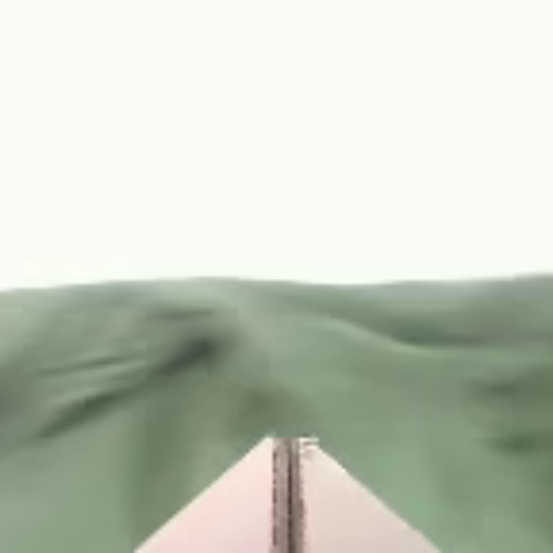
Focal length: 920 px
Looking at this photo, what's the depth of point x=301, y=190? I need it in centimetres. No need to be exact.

~41 cm.

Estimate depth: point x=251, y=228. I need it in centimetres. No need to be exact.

~40 cm.

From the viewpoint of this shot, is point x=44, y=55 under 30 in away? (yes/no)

Yes.

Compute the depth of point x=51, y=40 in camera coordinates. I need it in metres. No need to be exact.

~0.35 m.

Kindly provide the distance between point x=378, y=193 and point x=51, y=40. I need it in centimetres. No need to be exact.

~16 cm.

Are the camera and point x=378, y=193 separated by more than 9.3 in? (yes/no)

Yes.

